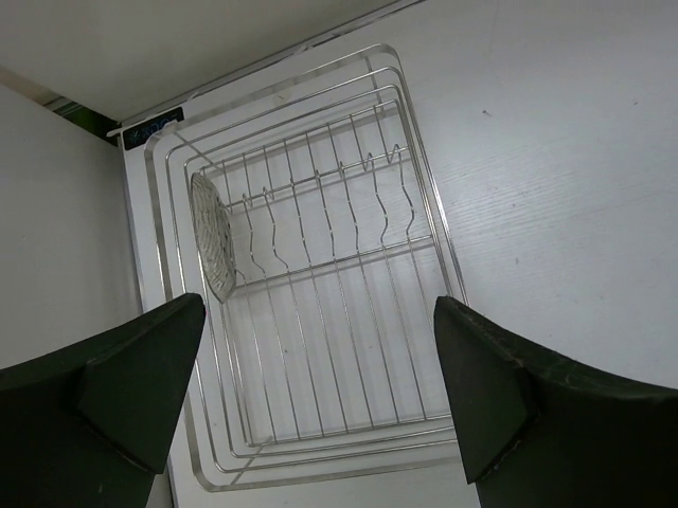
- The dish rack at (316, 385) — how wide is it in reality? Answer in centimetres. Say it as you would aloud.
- thirty-nine centimetres
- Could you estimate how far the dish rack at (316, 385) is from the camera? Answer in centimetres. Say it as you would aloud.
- fifty-one centimetres
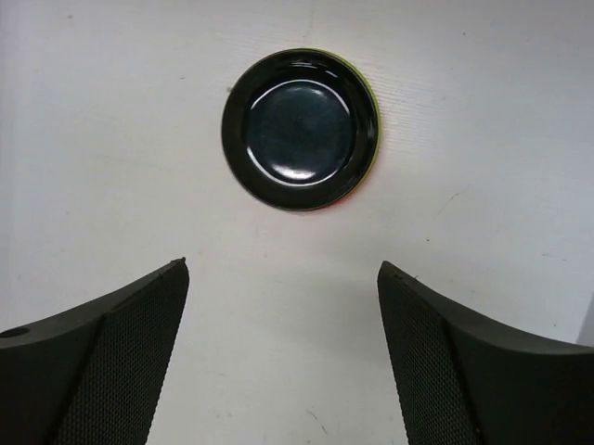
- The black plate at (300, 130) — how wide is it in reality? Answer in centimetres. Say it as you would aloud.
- fifteen centimetres
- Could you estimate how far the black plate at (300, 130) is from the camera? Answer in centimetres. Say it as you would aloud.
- thirty-six centimetres
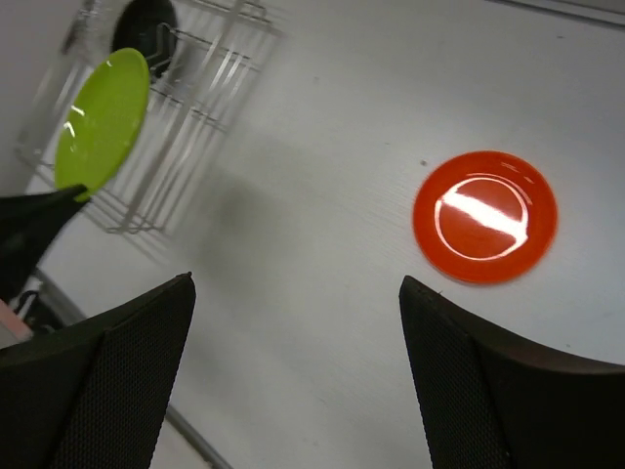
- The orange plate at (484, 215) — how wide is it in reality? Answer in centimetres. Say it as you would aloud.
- fifteen centimetres
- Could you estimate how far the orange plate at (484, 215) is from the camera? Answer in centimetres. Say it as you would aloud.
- forty-four centimetres
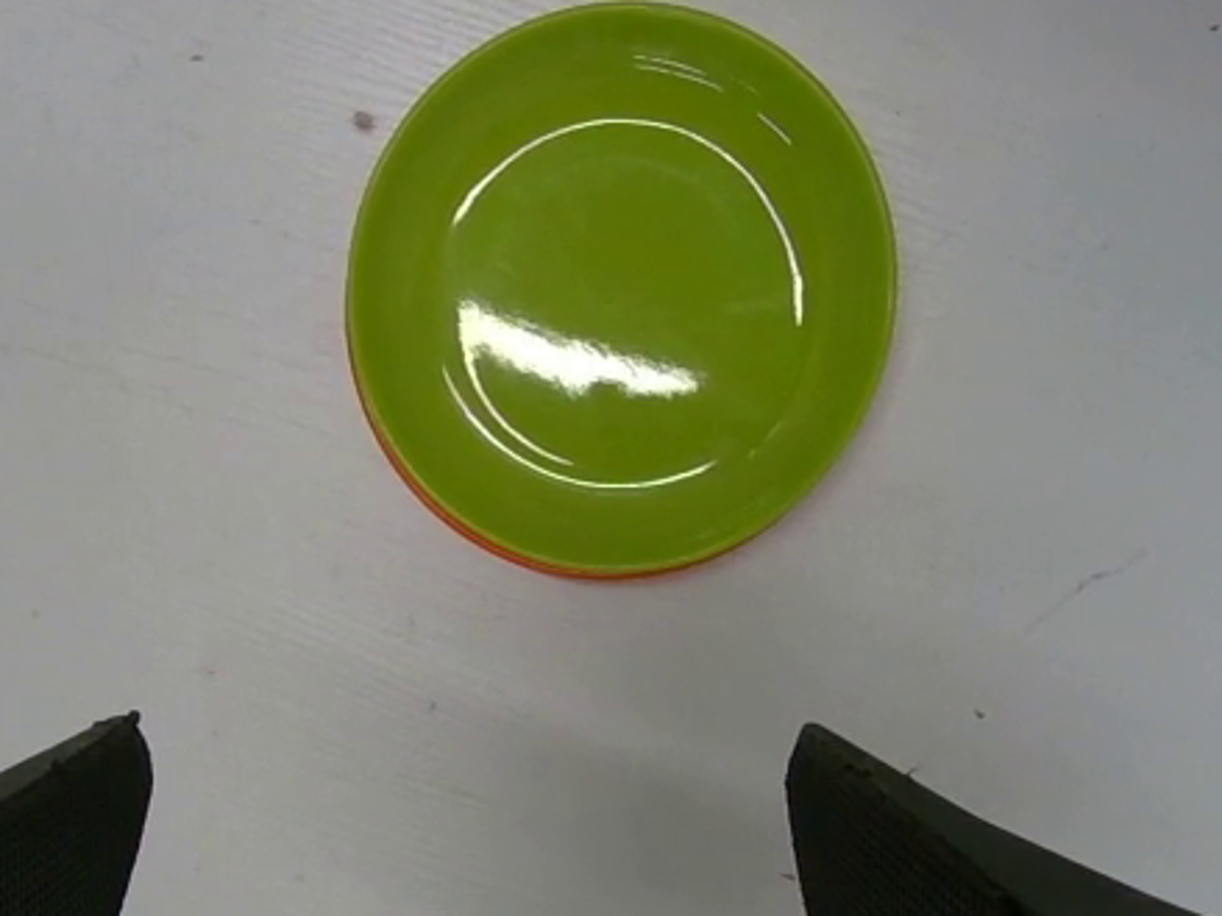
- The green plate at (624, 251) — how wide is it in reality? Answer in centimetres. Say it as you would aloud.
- fifteen centimetres
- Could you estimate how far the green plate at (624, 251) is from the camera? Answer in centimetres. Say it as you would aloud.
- thirty-one centimetres
